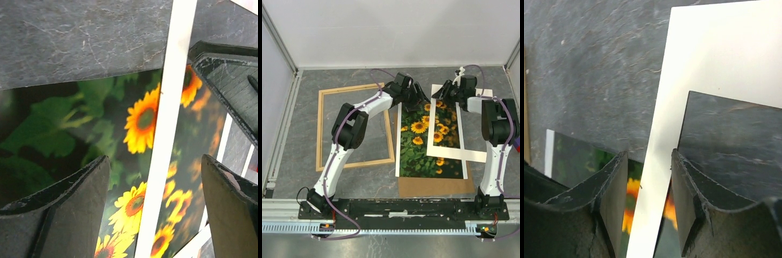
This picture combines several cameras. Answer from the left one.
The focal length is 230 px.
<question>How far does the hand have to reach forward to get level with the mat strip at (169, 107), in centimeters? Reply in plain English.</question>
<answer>5.0 centimetres ahead.</answer>
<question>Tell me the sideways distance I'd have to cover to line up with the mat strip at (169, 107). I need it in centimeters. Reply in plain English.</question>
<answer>1.3 centimetres right to line up with the mat strip at (169, 107).</answer>
